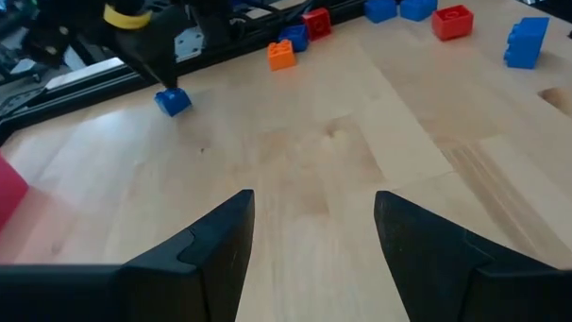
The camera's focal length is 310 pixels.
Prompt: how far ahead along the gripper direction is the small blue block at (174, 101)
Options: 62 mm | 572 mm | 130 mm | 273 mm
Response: 273 mm

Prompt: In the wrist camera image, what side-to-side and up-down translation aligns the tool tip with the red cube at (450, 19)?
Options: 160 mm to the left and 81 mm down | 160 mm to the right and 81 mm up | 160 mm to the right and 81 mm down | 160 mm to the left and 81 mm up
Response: 160 mm to the right and 81 mm up

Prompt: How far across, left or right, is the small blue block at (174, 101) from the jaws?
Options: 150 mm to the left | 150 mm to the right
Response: 150 mm to the left

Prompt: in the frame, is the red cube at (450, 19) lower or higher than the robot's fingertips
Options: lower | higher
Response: higher

